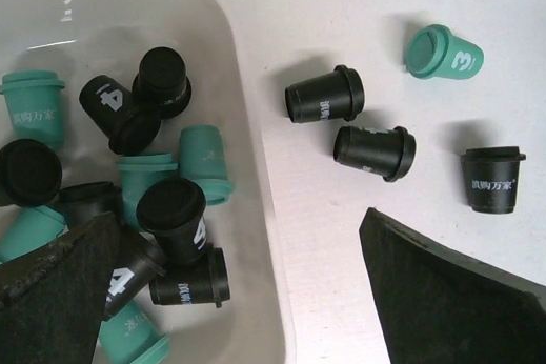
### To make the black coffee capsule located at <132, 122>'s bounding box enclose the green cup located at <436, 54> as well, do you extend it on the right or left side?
right

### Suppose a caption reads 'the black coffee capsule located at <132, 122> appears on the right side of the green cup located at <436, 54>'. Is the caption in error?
yes

